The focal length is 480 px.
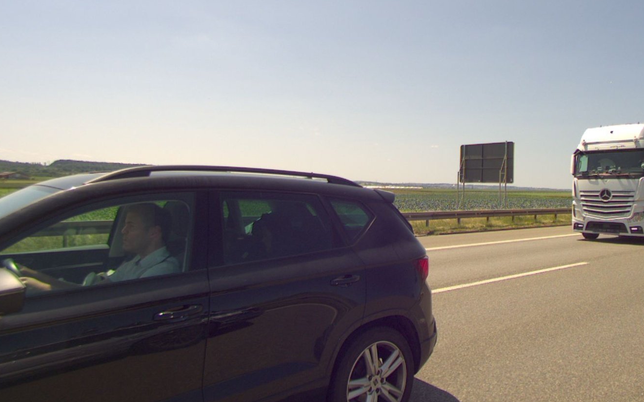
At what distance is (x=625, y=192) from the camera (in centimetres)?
1455

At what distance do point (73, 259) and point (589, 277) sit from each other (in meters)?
8.32

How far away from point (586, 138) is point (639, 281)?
962cm

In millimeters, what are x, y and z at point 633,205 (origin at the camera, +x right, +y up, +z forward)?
(9722, -149, 14356)

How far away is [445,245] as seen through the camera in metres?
13.2

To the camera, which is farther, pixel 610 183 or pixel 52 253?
pixel 610 183

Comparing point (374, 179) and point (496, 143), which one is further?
point (496, 143)

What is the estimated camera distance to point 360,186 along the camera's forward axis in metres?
3.10

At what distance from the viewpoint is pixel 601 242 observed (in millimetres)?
13990

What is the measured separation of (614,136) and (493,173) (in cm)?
932

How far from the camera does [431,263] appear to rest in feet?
32.8

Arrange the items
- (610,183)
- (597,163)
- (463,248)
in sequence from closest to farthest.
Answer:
(463,248), (610,183), (597,163)

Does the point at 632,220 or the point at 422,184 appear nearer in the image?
the point at 422,184

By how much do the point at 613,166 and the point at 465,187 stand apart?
9.76 metres

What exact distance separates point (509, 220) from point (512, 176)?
2831 millimetres

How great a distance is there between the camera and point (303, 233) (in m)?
3.05

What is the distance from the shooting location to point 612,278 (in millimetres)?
8049

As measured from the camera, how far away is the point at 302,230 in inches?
121

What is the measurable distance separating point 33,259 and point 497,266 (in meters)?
8.35

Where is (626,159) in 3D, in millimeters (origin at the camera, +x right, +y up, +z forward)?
(10887, 1417, 16401)

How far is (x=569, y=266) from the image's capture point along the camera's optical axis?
939 centimetres

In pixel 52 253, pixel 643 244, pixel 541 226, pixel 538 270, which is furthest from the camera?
pixel 541 226

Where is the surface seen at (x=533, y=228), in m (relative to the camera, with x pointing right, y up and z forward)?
(8.86, -1.12, 19.64)
